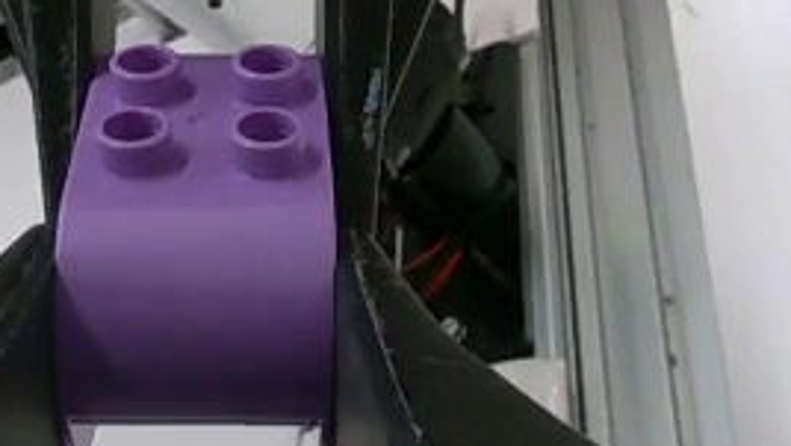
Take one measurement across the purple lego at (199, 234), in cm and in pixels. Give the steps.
True size ≈ 3.1 cm
Edge pixels: (57, 234), (334, 234)
Apparent size = 334 - 57 = 277 px
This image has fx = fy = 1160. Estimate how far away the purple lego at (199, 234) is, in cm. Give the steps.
Distance = focal length * true size / apparent size = 1160 * 3.1 / 277 = 13.0 cm
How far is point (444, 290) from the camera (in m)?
0.579
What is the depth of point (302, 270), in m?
0.129
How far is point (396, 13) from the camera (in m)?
0.162
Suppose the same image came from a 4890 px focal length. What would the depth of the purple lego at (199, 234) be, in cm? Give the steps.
Distance = focal length * true size / apparent size = 4890 * 3.1 / 277 = 54.7 cm
